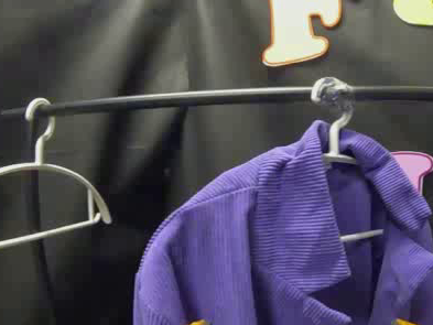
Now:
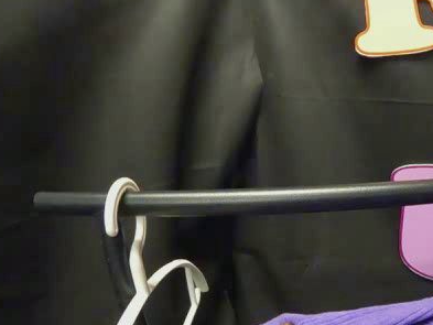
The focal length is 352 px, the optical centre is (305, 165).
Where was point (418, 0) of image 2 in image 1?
[311, 17]
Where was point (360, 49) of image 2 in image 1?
[266, 60]
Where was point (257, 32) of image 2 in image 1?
[192, 52]
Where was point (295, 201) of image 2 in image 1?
[100, 105]
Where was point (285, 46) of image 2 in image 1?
[211, 62]
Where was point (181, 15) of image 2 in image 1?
[127, 37]
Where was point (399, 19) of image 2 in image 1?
[296, 33]
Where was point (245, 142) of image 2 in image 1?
[171, 135]
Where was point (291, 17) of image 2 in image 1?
[217, 39]
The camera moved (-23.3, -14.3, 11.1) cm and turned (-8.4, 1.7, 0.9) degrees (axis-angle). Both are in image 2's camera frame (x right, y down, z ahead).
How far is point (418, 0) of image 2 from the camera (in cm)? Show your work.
In image 1: (311, 17)
Lens distortion: too large to triangulate
Depth ≈ 59.8 cm
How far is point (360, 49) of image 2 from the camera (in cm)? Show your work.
In image 1: (266, 60)
Lens distortion: too large to triangulate
Depth ≈ 64.5 cm
